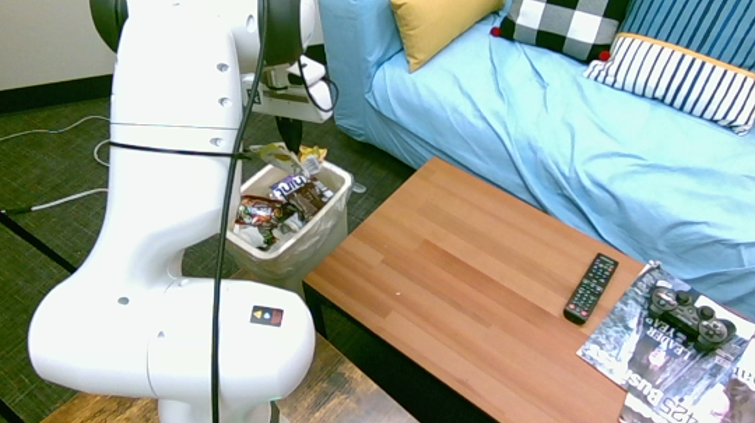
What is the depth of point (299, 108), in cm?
107.3
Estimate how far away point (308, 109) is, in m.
1.06
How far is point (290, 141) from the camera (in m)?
1.15
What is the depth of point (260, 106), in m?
1.12
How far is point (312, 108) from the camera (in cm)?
105.7
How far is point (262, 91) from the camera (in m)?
1.10
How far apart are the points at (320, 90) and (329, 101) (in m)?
0.03
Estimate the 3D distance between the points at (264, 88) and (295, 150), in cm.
14.2
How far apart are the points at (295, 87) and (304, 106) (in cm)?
4.8
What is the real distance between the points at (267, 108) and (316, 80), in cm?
14.1
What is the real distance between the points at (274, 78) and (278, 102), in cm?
6.9
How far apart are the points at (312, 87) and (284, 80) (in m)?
0.05
